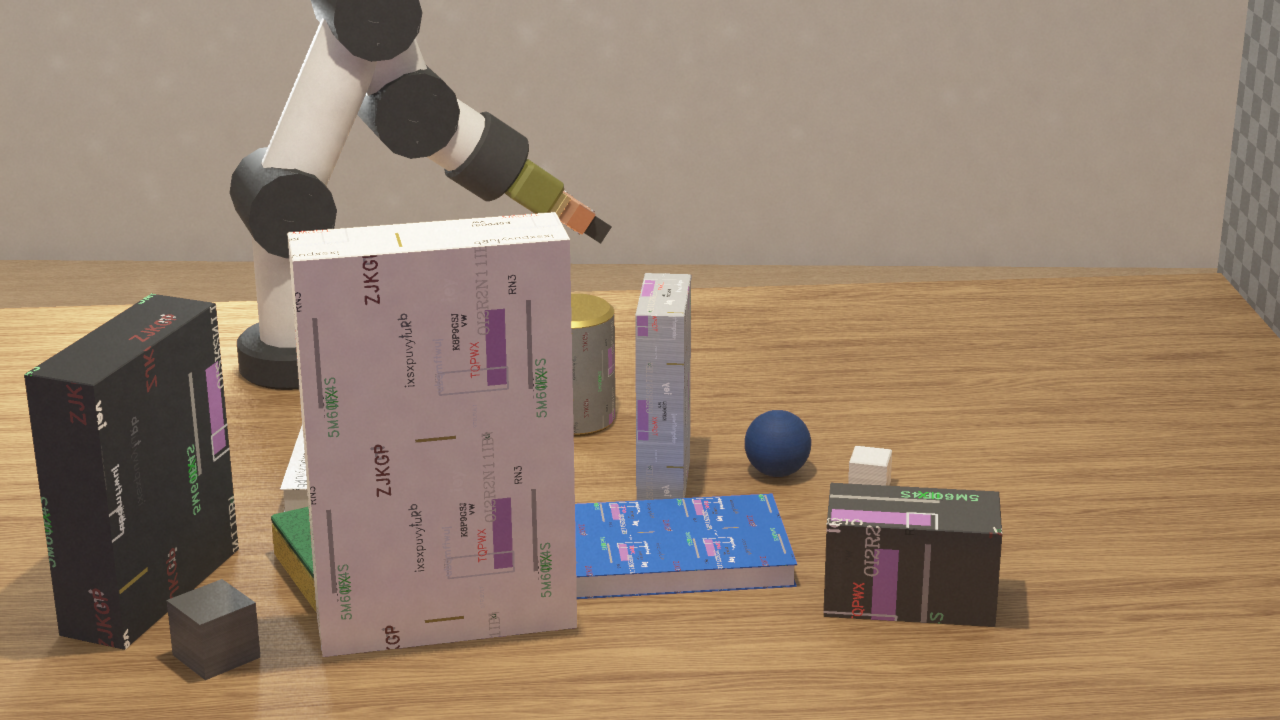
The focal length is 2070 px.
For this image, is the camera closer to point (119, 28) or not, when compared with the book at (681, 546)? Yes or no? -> no
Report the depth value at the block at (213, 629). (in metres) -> That's 1.5 m.
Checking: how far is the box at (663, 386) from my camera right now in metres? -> Approximately 1.7 m.
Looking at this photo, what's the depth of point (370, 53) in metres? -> I'd say 1.8 m.
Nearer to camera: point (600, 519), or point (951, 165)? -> It looks like point (600, 519) is nearer.
